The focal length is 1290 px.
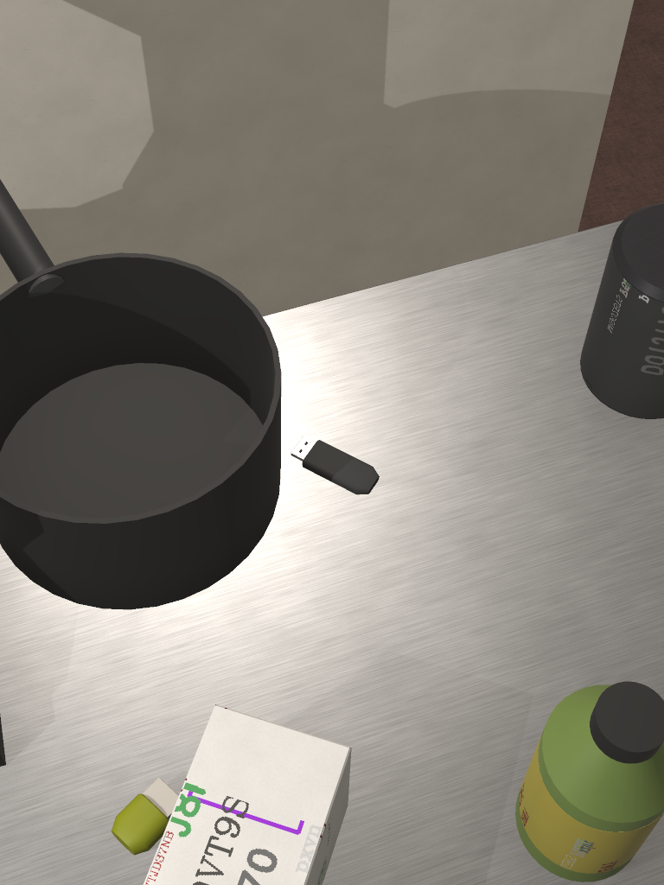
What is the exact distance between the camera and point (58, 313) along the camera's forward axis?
0.717 meters

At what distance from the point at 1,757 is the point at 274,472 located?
0.198 metres

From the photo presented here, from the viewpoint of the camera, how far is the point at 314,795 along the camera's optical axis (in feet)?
1.798

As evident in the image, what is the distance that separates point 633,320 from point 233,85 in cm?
52.2

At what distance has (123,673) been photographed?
26.14 inches

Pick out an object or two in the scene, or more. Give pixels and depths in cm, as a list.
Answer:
- bottle (595, 781): 52.9 cm

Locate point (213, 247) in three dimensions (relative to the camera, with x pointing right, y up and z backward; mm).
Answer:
(-114, 188, -1240)

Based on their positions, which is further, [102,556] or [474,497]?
[474,497]

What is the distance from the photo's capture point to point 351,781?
633mm

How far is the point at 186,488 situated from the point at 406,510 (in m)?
0.124

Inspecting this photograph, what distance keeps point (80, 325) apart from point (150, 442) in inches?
3.04

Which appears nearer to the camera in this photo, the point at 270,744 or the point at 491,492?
the point at 270,744

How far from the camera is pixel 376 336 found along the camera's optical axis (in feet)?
2.589

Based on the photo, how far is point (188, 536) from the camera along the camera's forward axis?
2.087ft

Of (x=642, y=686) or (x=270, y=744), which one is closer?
(x=642, y=686)

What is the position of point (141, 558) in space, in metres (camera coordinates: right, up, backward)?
(-0.094, -0.058, -0.638)

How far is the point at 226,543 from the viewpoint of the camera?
66.7 cm

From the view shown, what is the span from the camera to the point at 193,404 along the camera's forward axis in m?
0.754
